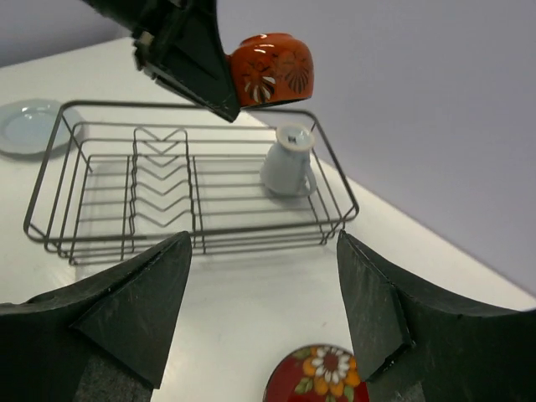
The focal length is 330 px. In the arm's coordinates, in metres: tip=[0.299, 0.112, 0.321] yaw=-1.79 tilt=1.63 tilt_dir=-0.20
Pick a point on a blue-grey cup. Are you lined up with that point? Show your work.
Blue-grey cup: at (286, 161)
Going straight down, the gripper lands at: (215, 398)
Error right in the image ≈ 0.065 m
Error up in the image ≈ 0.323 m
Image right, in the arm's axes = (cos(yaw), sin(yaw)) = (cos(-1.79), sin(-1.79)) = (-0.217, -0.976)
Image up, in the arm's axes = (-sin(yaw), cos(yaw)) = (0.976, -0.217)
Move = error right * image right + error up * image up = 0.065 * (-0.217, -0.976) + 0.323 * (0.976, -0.217) = (0.301, -0.134) m
Goal = tip + move = (0.299, 0.112) + (0.301, -0.134) = (0.600, -0.022) m
Distance to move = sqrt(0.301^2 + (-0.134)^2) = 0.329 m
Lined up (within 0.02 m)? 0.329 >= 0.02, so no
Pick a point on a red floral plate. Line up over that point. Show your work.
Red floral plate: at (327, 378)
Going straight down, the gripper lands at: (215, 398)
Error right in the image ≈ 0.134 m
Error up in the image ≈ 0.029 m
Image right, in the arm's axes = (cos(yaw), sin(yaw)) = (cos(-1.79), sin(-1.79)) = (-0.217, -0.976)
Image up, in the arm's axes = (-sin(yaw), cos(yaw)) = (0.976, -0.217)
Move = error right * image right + error up * image up = 0.134 * (-0.217, -0.976) + 0.029 * (0.976, -0.217) = (-0.001, -0.137) m
Goal = tip + move = (0.299, 0.112) + (-0.001, -0.137) = (0.298, -0.025) m
Distance to move = sqrt((-0.001)^2 + (-0.137)^2) = 0.137 m
Lined up already (within 0.02 m)? 0.137 >= 0.02, so no
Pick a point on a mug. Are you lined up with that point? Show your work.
Mug: at (270, 67)
Going straight down, the gripper lands at: (215, 398)
Error right in the image ≈ 0.000 m
Error up in the image ≈ 0.182 m
Image right, in the arm's axes = (cos(yaw), sin(yaw)) = (cos(-1.79), sin(-1.79)) = (-0.217, -0.976)
Image up, in the arm's axes = (-sin(yaw), cos(yaw)) = (0.976, -0.217)
Move = error right * image right + error up * image up = 0.000 * (-0.217, -0.976) + 0.182 * (0.976, -0.217) = (0.178, -0.039) m
Goal = tip + move = (0.299, 0.112) + (0.178, -0.039) = (0.477, 0.073) m
Distance to move = sqrt(0.178^2 + (-0.039)^2) = 0.182 m
Lined up (within 0.02 m)? 0.182 >= 0.02, so no
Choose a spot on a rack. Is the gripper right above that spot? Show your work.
Rack: at (193, 188)
Going straight down, the gripper lands at: (215, 398)
Error right in the image ≈ -0.080 m
Error up in the image ≈ 0.311 m
Image right, in the arm's axes = (cos(yaw), sin(yaw)) = (cos(-1.79), sin(-1.79)) = (-0.217, -0.976)
Image up, in the arm's axes = (-sin(yaw), cos(yaw)) = (0.976, -0.217)
Move = error right * image right + error up * image up = -0.080 * (-0.217, -0.976) + 0.311 * (0.976, -0.217) = (0.321, 0.011) m
Goal = tip + move = (0.299, 0.112) + (0.321, 0.011) = (0.620, 0.123) m
Distance to move = sqrt(0.321^2 + 0.011^2) = 0.321 m
Lined up (within 0.02 m)? 0.321 >= 0.02, so no
